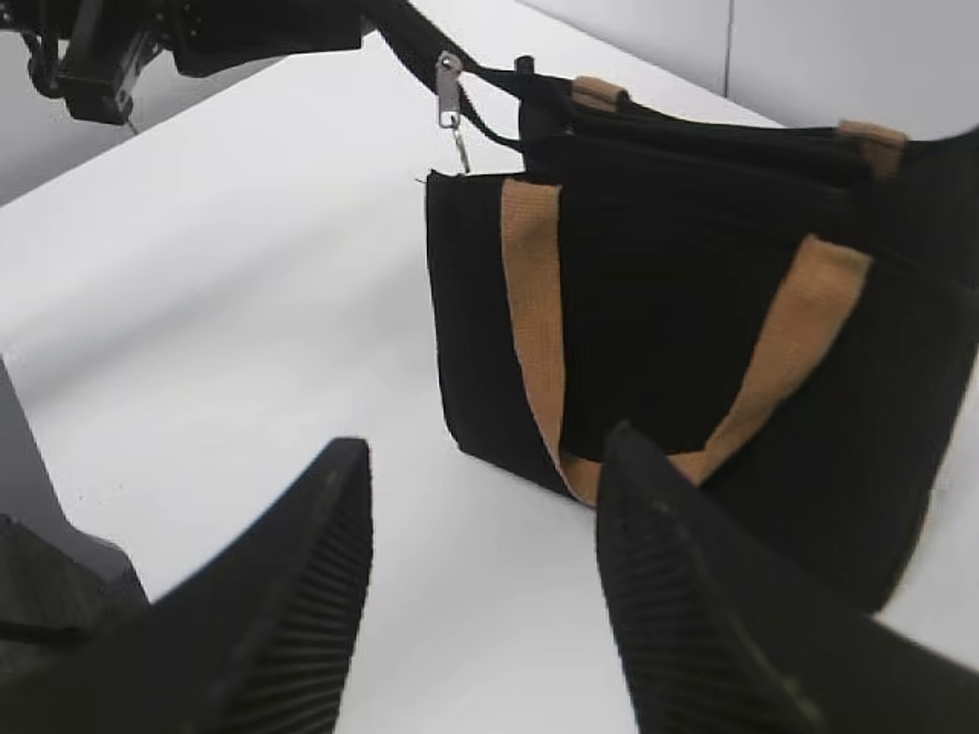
gripper tip distance to the bag near (482,467) (millimetres) = 301
